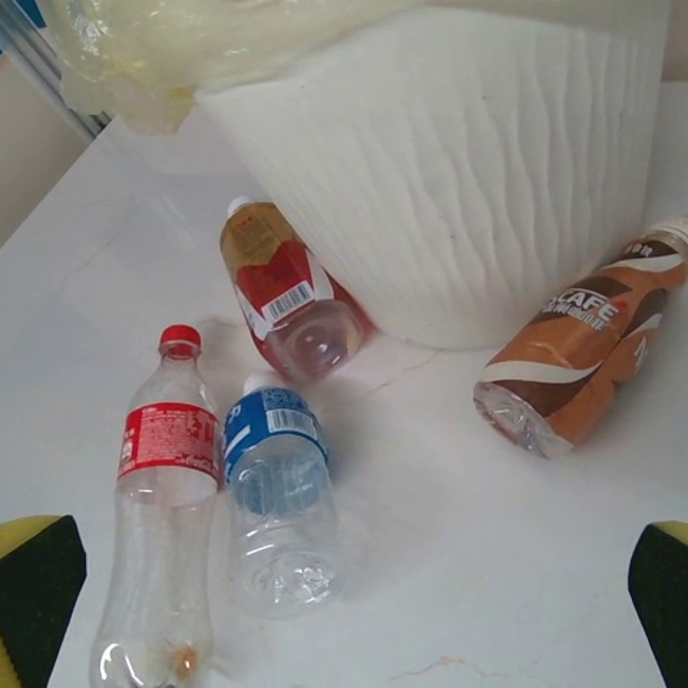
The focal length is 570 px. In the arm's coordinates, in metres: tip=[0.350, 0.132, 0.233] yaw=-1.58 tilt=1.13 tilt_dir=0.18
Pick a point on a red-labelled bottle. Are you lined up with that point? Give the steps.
Red-labelled bottle: pixel (308, 326)
Going straight down, the gripper lands at: (522, 676)
Offset right in the image ≈ -0.096 m
Offset up in the image ≈ 0.193 m
Image right, in the arm's axes = (cos(yaw), sin(yaw)) = (cos(-1.58), sin(-1.58)) = (-0.009, -1.000)
Image up, in the arm's axes = (-sin(yaw), cos(yaw)) = (1.000, -0.009)
Move = offset right × image right + offset up × image up = -0.096 × (-0.009, -1.000) + 0.193 × (1.000, -0.009) = (0.194, 0.094) m
Goal = tip + move = (0.350, 0.132) + (0.194, 0.094) = (0.544, 0.226) m
Distance to move = √(0.194² + 0.094²) = 0.216 m
Lined up (within 0.02 m)? 0.216 ≥ 0.02, so no
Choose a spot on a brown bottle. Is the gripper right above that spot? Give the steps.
Brown bottle: pixel (543, 393)
Going straight down, the gripper lands at: (522, 676)
Offset right in the image ≈ 0.035 m
Offset up in the image ≈ 0.110 m
Image right, in the arm's axes = (cos(yaw), sin(yaw)) = (cos(-1.58), sin(-1.58)) = (-0.009, -1.000)
Image up, in the arm's axes = (-sin(yaw), cos(yaw)) = (1.000, -0.009)
Move = offset right × image right + offset up × image up = 0.035 × (-0.009, -1.000) + 0.110 × (1.000, -0.009) = (0.110, -0.036) m
Goal = tip + move = (0.350, 0.132) + (0.110, -0.036) = (0.460, 0.096) m
Distance to move = √(0.110² + (-0.036)²) = 0.116 m
Lined up (within 0.02 m)? 0.116 ≥ 0.02, so no
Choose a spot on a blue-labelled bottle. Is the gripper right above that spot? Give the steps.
Blue-labelled bottle: pixel (285, 555)
Going straight down, the gripper lands at: (522, 676)
Offset right in the image ≈ -0.108 m
Offset up in the image ≈ 0.055 m
Image right, in the arm's axes = (cos(yaw), sin(yaw)) = (cos(-1.58), sin(-1.58)) = (-0.009, -1.000)
Image up, in the arm's axes = (-sin(yaw), cos(yaw)) = (1.000, -0.009)
Move = offset right × image right + offset up × image up = -0.108 × (-0.009, -1.000) + 0.055 × (1.000, -0.009) = (0.056, 0.108) m
Goal = tip + move = (0.350, 0.132) + (0.056, 0.108) = (0.406, 0.240) m
Distance to move = √(0.056² + 0.108²) = 0.122 m
Lined up (within 0.02 m)? 0.122 ≥ 0.02, so no
